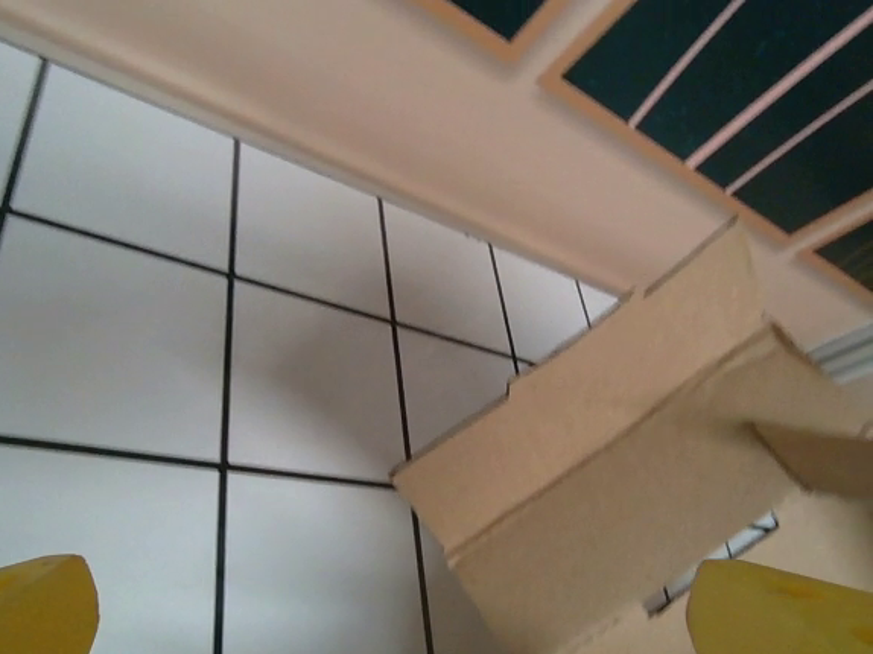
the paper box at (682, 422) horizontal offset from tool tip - 4.2 inches right
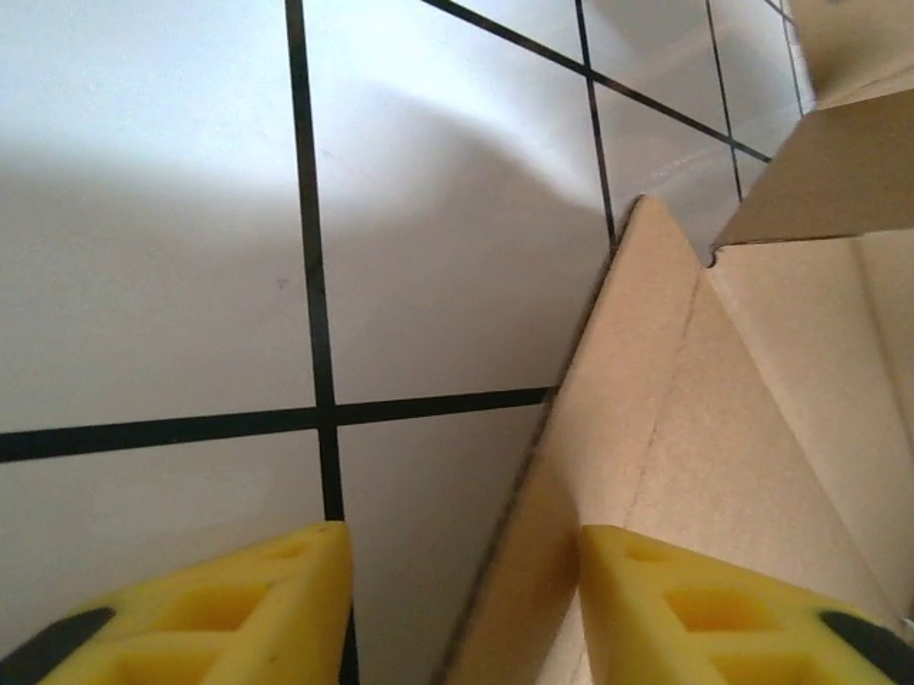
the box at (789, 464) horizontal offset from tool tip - 4.9 inches right
